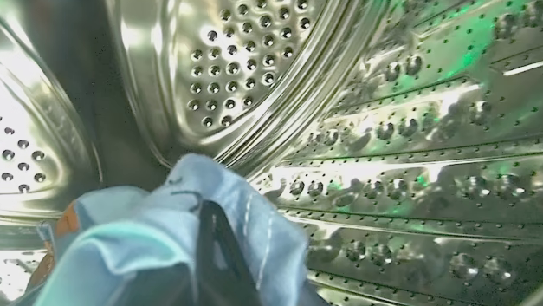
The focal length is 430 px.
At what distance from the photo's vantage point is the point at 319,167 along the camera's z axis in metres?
0.345

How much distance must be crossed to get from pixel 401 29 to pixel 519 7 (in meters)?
0.083

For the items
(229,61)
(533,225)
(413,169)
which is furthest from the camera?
(229,61)

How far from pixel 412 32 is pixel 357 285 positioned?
0.175 metres

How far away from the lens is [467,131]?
26.7cm

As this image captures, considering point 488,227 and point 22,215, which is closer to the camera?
point 488,227

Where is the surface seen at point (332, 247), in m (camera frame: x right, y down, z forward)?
(0.039, 0.063, 0.300)

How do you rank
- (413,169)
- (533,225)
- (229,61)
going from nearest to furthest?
(533,225)
(413,169)
(229,61)

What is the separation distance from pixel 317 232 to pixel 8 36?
254 mm

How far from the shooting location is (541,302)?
138 mm

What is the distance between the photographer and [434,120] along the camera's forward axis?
11.26 inches

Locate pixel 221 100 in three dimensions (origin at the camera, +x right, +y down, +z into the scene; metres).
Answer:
(-0.044, -0.046, 0.368)

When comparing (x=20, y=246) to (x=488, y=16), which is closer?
(x=488, y=16)

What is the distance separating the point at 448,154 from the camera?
27.3 cm

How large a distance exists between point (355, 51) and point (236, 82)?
0.099 meters

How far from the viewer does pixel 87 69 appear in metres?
0.296

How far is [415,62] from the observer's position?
30.6cm

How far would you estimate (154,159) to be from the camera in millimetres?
365

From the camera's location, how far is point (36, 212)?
0.358 m

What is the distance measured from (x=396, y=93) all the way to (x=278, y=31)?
0.346 feet

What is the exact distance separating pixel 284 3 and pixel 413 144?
0.145 meters

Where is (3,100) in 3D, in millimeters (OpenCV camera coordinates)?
(-205, -40, 299)
